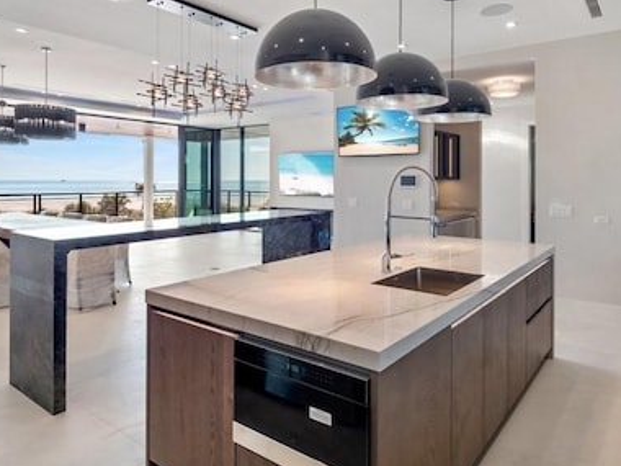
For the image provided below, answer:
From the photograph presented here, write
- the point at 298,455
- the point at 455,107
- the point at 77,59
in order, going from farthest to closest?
the point at 77,59, the point at 455,107, the point at 298,455

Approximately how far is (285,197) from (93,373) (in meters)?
8.03

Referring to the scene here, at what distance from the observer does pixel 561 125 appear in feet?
16.3

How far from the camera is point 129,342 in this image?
415 centimetres

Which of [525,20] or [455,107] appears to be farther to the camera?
[525,20]

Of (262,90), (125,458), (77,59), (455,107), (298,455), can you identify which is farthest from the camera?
(262,90)

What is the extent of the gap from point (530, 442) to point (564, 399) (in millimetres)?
631

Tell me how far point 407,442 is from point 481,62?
496cm

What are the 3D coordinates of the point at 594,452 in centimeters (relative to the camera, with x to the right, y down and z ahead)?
(143, 109, 252)

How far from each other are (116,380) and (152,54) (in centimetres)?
395

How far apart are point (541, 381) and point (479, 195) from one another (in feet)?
16.3

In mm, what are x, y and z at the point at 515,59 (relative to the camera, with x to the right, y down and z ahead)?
(2333, -1982, 5201)

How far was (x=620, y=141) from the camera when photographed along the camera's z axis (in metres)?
4.66

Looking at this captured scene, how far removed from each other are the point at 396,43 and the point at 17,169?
1715 cm

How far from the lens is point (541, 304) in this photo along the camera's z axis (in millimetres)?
3331

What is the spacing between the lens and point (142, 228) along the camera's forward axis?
369 cm

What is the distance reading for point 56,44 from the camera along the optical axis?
17.5ft

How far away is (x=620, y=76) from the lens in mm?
4592

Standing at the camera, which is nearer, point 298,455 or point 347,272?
point 298,455

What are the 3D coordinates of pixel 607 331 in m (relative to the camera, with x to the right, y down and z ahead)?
(2.61, 0.84, 4.27)

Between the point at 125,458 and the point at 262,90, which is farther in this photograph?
the point at 262,90

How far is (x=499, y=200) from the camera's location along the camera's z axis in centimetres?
779

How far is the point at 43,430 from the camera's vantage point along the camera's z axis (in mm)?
2760
